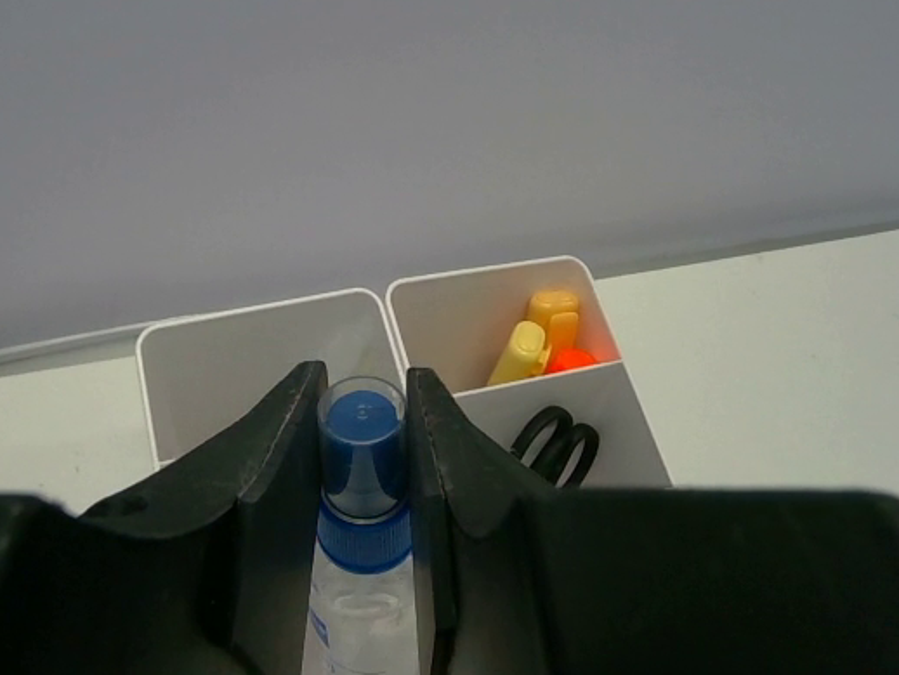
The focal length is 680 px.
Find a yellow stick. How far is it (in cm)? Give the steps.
Position in the image: (521, 351)
Edge pixels: (513, 381), (540, 326)
Span in the image = √((540 − 513)² + (381 − 326)²) = 61 px
Real span ≈ 2.5 cm
Distance from the camera = focal length × real span ÷ span in the image = 680 × 2.5 ÷ 61 = 27.9 cm
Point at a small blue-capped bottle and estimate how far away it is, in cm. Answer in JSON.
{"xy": [361, 436], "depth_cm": 12.3}
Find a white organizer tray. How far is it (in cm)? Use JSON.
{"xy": [262, 332], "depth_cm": 26.8}
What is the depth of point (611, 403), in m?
0.294
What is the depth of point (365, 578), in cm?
14.1
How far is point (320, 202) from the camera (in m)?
0.441
